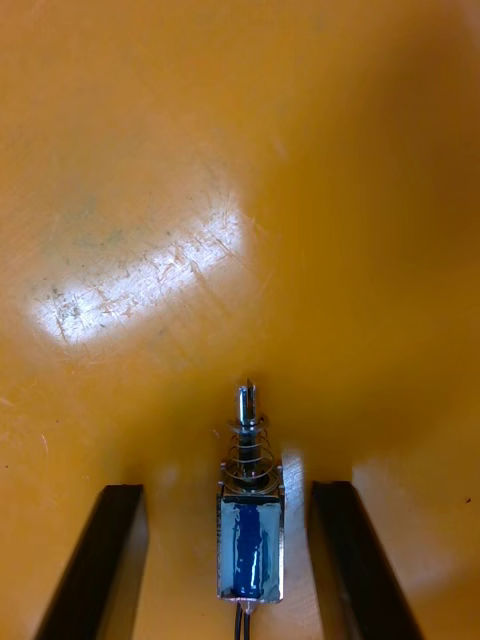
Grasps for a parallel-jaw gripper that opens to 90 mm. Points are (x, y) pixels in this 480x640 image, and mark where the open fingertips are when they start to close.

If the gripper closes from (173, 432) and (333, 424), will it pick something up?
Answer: No

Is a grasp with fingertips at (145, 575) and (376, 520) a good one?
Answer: Yes

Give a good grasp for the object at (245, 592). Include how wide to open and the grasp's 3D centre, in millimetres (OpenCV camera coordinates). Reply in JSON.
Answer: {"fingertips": [[175, 495], [328, 501]], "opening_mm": 38, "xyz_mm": [5, 47, 98]}

